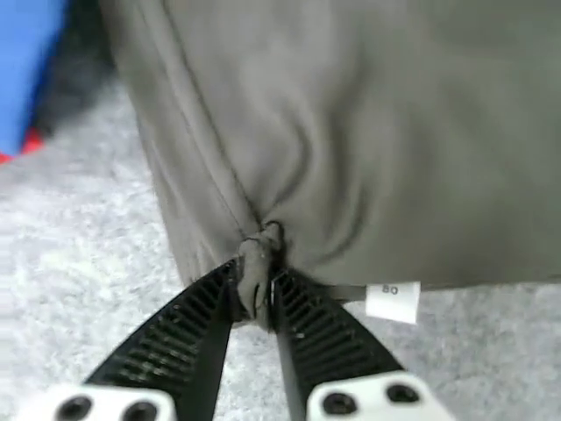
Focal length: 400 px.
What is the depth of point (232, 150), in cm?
12.3
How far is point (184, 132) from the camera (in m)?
0.12
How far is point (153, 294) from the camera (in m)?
0.14
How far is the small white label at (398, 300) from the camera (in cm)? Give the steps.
Physical size ≈ 1.8 cm
Endpoints: (366, 297), (417, 303)
Apparent size = √((417 - 366)² + (303 - 297)²) = 51 px
Depth = focal length × physical size / apparent size = 400 × 1.8 / 51 = 14.1 cm
